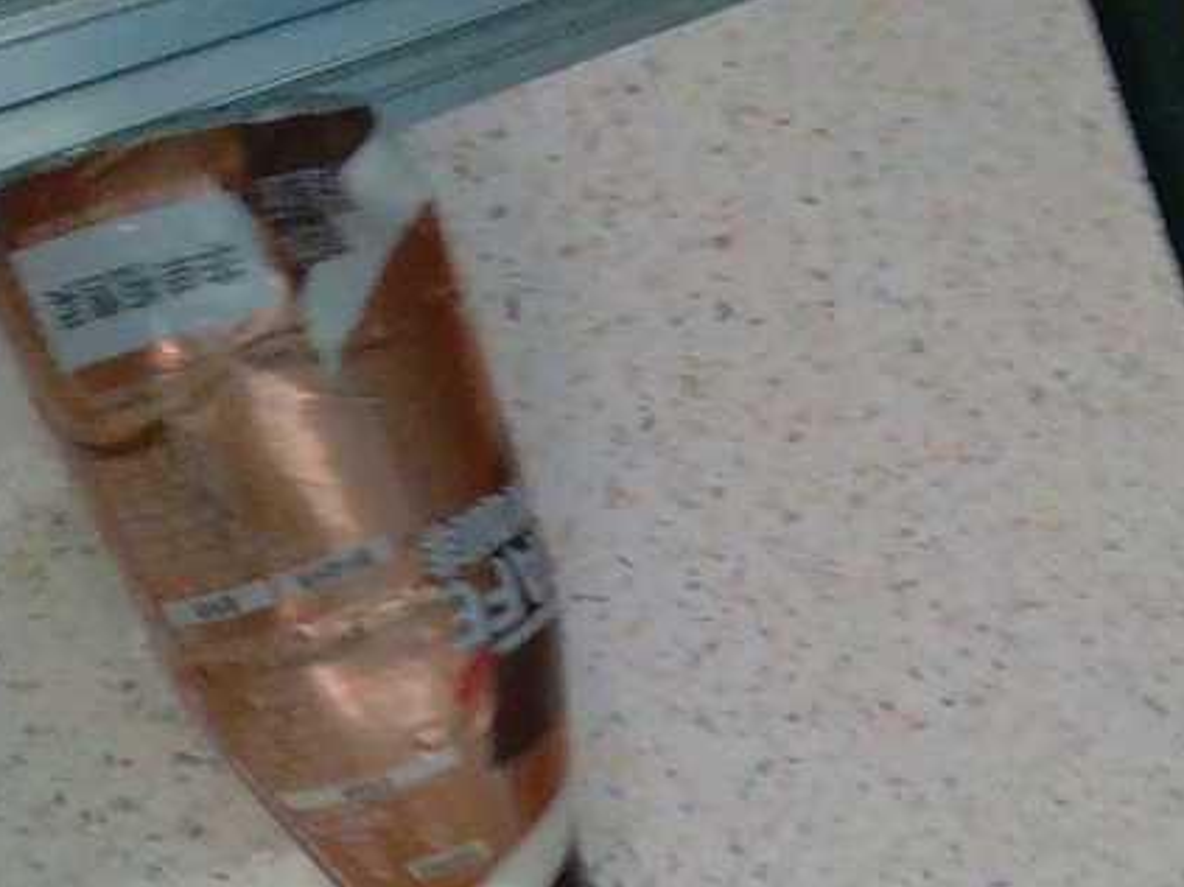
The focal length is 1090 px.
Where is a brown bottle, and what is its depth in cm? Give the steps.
Pixel: (323, 577)
Endpoints: (190, 701), (539, 524)
Apparent span = √((539 − 190)² + (701 − 524)²) = 391 px
Actual span ≈ 5.2 cm
Depth = focal length × actual span / apparent span = 1090 × 5.2 / 391 = 14.5 cm
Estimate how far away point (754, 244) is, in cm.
23.0
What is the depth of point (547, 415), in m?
0.209
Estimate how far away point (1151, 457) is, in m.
0.288
